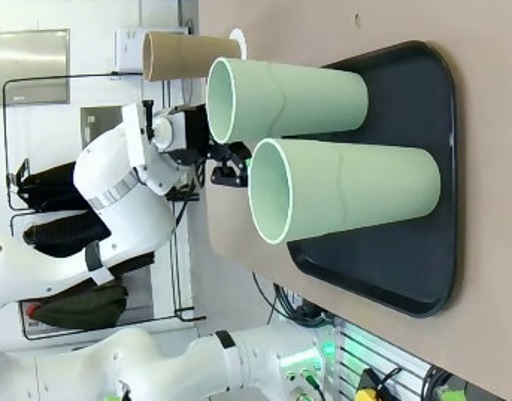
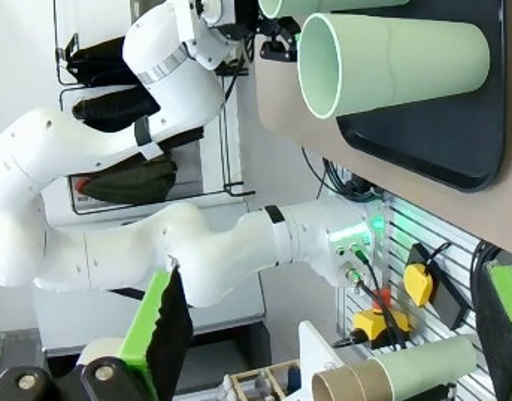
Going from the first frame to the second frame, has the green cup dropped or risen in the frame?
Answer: risen
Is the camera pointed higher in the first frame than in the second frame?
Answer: yes
